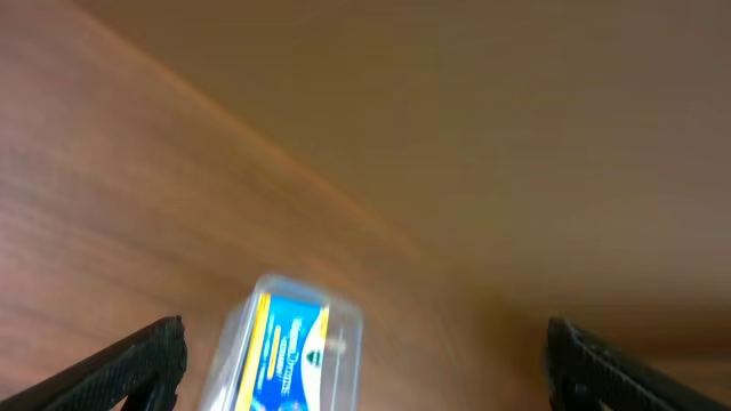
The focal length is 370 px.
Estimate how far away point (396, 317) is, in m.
0.587
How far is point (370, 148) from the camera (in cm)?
54.7
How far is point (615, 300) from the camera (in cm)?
71.4
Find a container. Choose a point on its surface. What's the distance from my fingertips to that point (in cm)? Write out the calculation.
Where the fingertips would meet: pixel (362, 337), depth ≈ 9.5 cm
Container: pixel (286, 367), depth ≈ 35.9 cm
Ahead = object depth - fingertip depth = 35.9 - 9.5 = 26.4 cm
Right of the fingertips ≈ -7.7 cm
Down from the fingertips ≈ 12.3 cm
Distance = sqrt(ahead^2 + right^2 + down^2) = sqrt(26.4^2 + (-7.7)^2 + 12.3^2) = 30.1 cm
